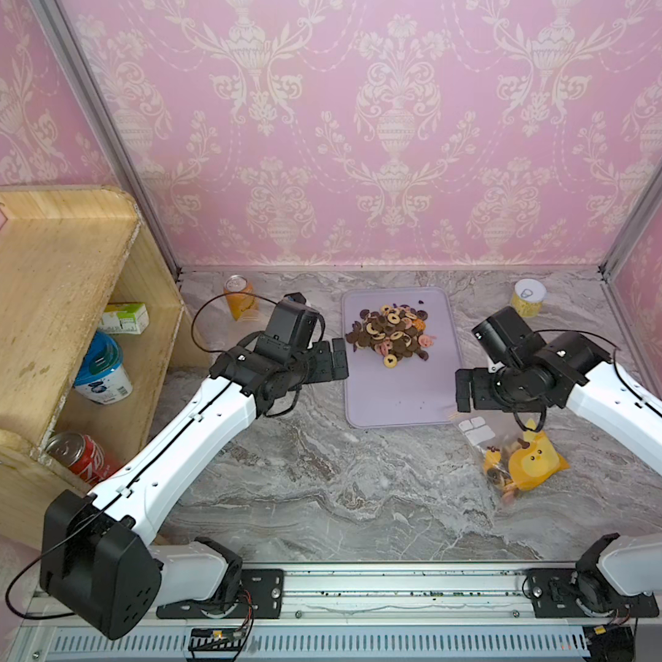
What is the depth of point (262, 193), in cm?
108.4
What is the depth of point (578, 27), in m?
0.807
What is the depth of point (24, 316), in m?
0.584
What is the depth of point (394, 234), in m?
1.176
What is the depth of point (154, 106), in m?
0.920
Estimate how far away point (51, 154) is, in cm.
80.2
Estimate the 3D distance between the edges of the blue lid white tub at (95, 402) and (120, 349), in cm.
10.2
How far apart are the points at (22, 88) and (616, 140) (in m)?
1.113
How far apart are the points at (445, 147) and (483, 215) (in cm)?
22.0
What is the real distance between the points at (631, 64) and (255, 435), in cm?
102.3
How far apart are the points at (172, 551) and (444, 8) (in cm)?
93.0
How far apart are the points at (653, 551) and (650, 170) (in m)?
0.824
